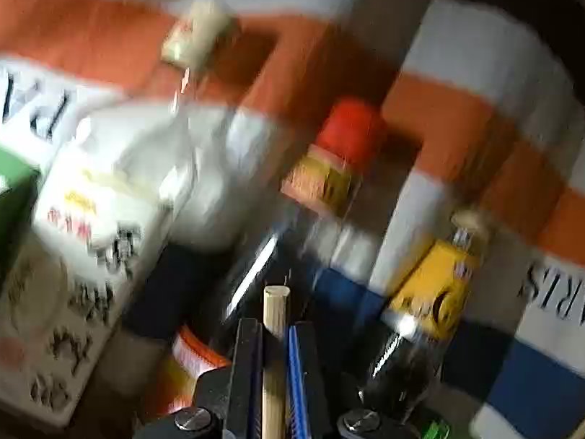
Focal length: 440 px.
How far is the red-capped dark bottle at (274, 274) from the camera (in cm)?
24.9
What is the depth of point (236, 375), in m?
0.095
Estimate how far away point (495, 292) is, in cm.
33.2
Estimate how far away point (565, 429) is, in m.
0.254
